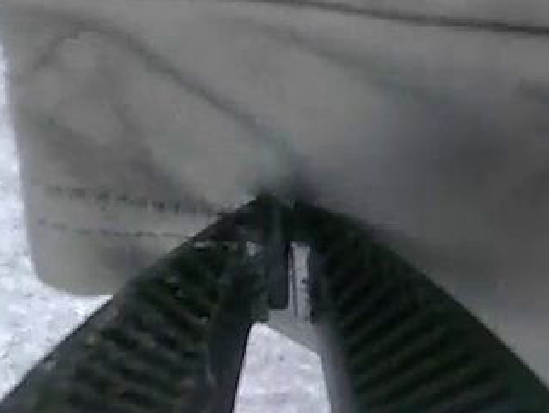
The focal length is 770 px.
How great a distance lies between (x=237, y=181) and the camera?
0.124 m

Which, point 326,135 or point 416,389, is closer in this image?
point 416,389

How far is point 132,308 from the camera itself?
0.347 feet

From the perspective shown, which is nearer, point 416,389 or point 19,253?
point 416,389

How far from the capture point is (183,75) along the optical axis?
113mm

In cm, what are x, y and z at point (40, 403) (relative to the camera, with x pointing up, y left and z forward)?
(-2.2, 2.6, 9.2)

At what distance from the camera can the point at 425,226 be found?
122mm

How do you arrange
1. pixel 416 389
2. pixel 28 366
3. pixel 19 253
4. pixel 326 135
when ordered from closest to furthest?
pixel 416 389
pixel 326 135
pixel 19 253
pixel 28 366

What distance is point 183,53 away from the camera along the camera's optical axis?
0.110 m

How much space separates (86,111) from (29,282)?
1.68 inches

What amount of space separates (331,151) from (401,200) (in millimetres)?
14

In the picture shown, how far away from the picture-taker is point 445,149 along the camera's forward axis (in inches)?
4.43

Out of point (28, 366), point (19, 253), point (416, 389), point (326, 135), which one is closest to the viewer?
point (416, 389)

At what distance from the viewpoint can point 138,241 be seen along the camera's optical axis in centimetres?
13.4

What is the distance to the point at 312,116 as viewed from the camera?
113 millimetres

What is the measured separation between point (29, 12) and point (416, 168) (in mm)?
60

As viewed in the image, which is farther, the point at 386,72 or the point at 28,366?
the point at 28,366

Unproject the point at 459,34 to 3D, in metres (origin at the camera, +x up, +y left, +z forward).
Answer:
(0.023, -0.024, 0.099)

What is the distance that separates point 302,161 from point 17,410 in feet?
0.169

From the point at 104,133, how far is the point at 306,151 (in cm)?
3.2

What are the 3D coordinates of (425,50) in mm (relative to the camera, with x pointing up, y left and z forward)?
(21, -20, 101)

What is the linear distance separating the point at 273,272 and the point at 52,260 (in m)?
0.042

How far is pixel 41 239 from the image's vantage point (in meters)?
0.138
